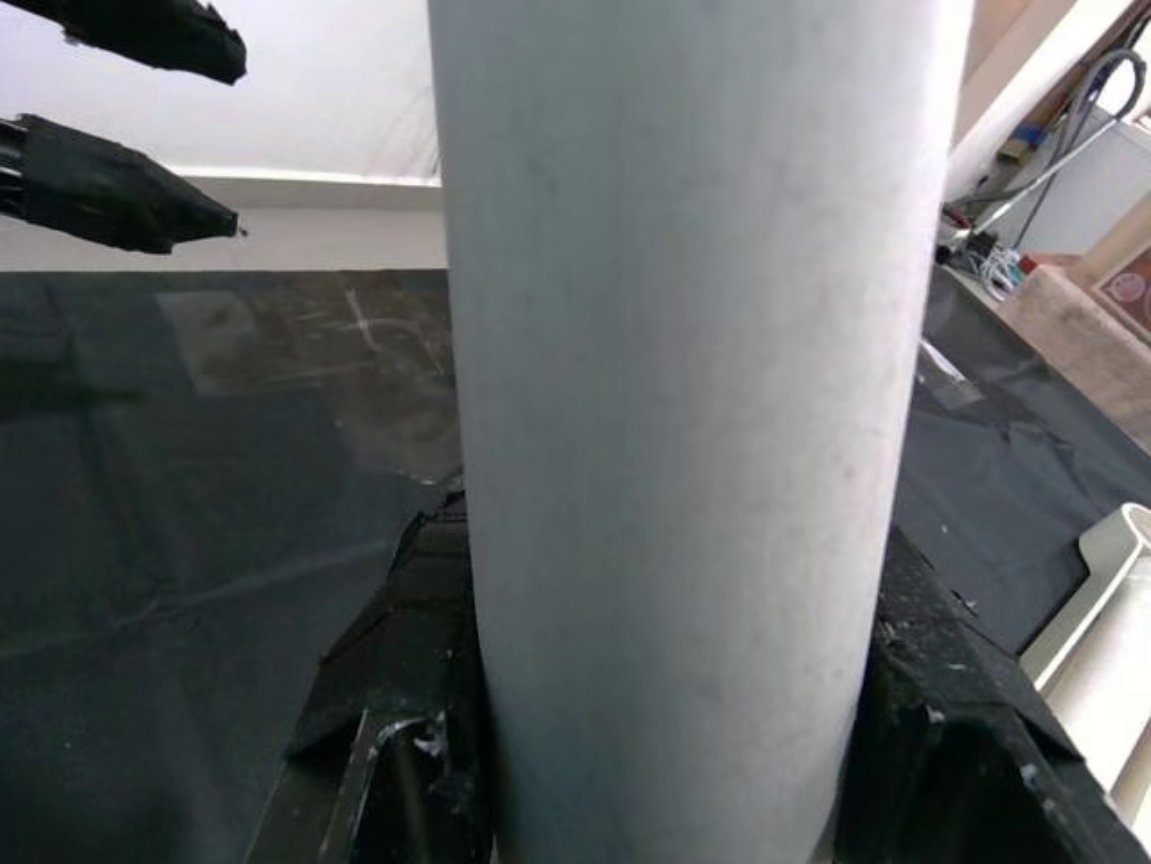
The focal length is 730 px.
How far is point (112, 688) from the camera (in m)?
0.20
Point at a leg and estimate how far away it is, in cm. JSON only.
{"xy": [684, 414], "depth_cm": 5.0}
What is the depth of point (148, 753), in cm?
19.8
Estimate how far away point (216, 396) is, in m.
0.28
